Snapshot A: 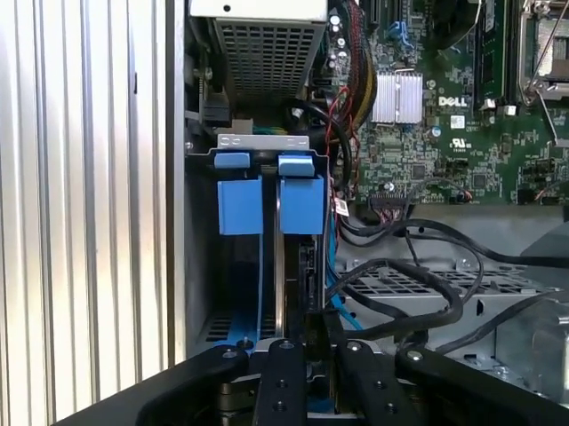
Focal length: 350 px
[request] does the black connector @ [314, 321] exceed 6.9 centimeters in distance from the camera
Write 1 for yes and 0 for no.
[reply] 1
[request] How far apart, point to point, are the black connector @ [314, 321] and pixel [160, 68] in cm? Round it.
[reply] 27
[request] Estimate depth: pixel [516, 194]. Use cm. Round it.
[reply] 32
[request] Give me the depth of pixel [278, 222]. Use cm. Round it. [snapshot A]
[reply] 17
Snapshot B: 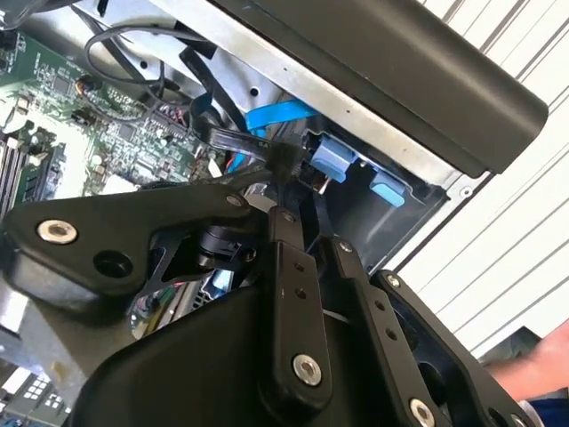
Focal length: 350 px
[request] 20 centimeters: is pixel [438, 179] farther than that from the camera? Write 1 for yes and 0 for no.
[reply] 0
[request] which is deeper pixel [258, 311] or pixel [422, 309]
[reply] pixel [422, 309]
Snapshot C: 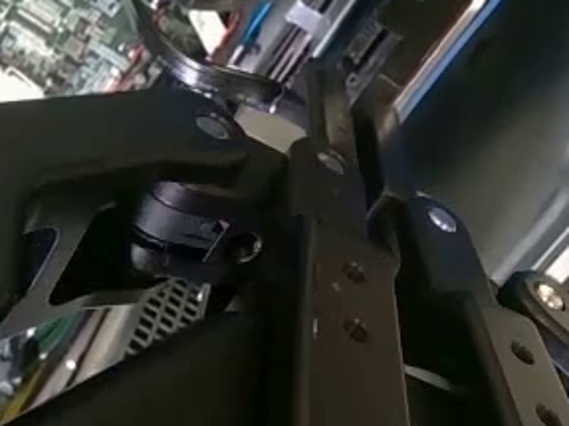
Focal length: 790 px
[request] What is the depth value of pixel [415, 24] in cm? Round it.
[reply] 16
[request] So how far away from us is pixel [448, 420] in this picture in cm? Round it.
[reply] 9
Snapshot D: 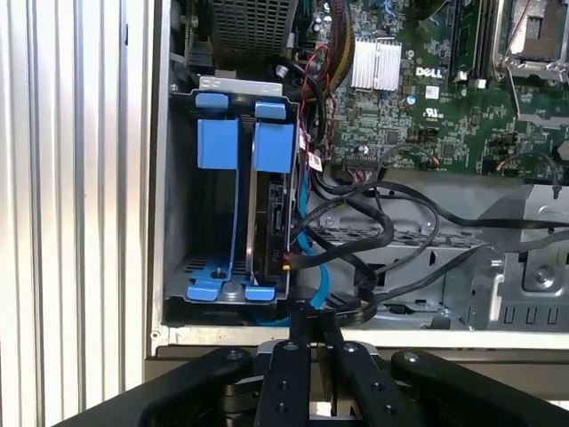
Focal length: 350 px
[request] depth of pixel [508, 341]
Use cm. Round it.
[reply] 20
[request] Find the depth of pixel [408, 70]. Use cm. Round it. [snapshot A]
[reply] 30
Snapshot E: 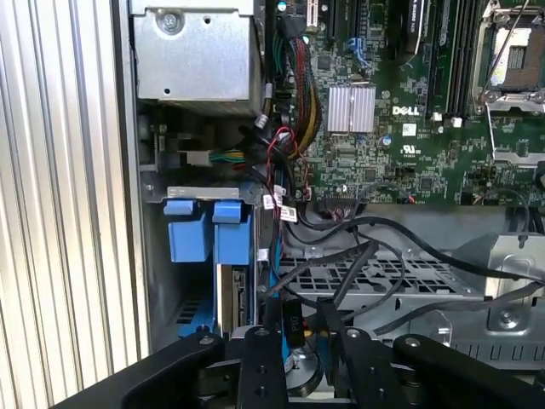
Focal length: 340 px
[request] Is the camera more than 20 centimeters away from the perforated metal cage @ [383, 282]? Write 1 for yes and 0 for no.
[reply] 1
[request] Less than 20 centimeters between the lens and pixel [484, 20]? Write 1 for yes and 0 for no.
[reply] 0
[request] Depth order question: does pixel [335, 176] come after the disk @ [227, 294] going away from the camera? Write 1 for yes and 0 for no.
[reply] 1
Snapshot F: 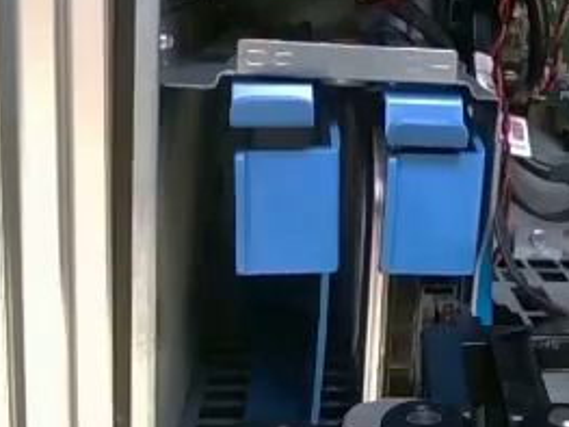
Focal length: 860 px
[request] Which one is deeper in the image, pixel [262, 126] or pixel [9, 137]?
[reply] pixel [9, 137]
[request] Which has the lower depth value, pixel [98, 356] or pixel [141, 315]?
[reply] pixel [141, 315]
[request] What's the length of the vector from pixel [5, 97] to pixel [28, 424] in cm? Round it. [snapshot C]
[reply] 27
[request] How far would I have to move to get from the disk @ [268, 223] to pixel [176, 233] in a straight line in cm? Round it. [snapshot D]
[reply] 7
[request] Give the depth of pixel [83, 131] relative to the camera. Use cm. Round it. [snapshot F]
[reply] 33
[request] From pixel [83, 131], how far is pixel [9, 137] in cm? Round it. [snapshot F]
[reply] 3
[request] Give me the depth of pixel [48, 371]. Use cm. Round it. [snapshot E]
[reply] 40
